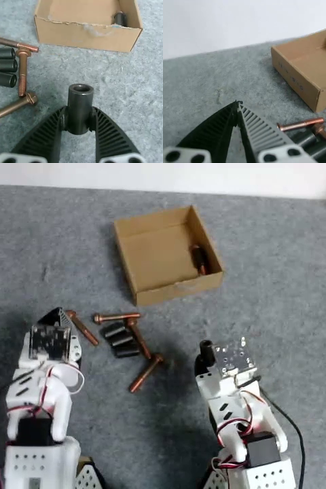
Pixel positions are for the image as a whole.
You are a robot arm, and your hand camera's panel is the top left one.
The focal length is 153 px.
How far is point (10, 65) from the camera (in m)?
0.205
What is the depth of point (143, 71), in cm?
24.5
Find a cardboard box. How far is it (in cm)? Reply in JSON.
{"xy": [86, 33], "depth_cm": 22.7}
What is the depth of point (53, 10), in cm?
29.4
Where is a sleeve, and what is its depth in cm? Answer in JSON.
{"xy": [80, 97], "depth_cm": 11.4}
